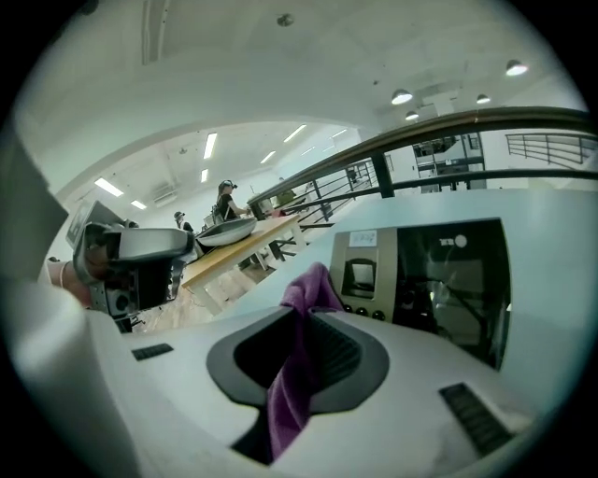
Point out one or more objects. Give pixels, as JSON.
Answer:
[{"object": "cloth", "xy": [291, 393]}]

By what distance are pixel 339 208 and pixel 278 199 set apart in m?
1.68

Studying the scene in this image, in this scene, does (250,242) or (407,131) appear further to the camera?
(250,242)

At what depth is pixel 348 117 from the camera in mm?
2986

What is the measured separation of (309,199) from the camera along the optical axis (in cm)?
265.5

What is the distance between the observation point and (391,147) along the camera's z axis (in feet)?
1.58

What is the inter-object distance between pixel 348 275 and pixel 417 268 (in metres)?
0.06

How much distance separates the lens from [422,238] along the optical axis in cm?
9.3

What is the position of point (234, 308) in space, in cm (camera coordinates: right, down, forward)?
(-13.9, 15.4, 26.4)

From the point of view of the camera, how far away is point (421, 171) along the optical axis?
4912 millimetres

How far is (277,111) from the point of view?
6.050 ft

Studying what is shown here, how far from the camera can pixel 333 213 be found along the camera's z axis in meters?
3.13

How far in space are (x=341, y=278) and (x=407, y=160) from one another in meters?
7.56

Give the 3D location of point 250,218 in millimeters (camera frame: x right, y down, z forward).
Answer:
(-365, -128, 1017)

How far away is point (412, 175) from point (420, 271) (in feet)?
24.76

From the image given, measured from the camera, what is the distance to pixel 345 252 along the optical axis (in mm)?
135

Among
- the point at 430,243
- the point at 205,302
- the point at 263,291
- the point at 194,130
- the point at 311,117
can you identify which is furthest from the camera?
the point at 311,117

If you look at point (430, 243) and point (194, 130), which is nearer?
point (430, 243)
